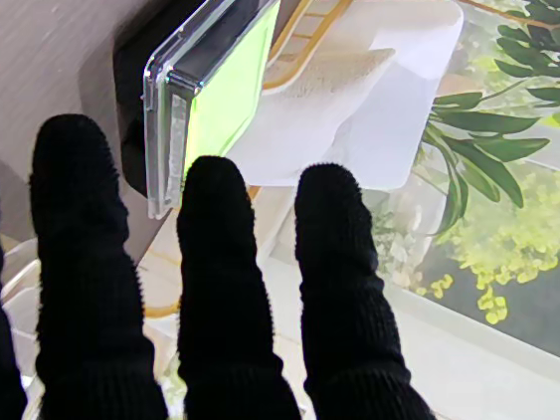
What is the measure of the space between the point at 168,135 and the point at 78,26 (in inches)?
3.57

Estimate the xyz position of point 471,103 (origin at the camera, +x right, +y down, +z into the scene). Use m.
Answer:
(0.206, -0.119, 0.621)

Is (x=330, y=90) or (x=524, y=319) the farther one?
(x=330, y=90)

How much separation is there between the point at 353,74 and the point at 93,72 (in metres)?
0.40

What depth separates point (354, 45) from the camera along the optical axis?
26.23 inches

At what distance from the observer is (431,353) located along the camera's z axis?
1.638 ft

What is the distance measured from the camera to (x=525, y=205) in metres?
0.56

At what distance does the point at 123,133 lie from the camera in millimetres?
376

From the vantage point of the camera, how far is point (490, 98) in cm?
62.4

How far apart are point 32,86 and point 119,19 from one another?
7.7 cm

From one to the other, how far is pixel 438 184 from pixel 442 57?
0.18 m

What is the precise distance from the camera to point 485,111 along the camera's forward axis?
0.61m

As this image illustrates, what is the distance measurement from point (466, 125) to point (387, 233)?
15.8 centimetres

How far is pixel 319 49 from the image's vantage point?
0.66 metres

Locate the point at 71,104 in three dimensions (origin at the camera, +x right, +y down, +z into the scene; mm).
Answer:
(-120, -61, 296)

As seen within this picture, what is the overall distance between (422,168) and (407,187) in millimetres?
28

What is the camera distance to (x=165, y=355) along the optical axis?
1.670 feet

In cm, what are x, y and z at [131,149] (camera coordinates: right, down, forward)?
(-10.9, -4.4, 38.7)

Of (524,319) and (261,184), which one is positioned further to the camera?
(261,184)

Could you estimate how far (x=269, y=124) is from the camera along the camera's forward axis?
2.001 feet
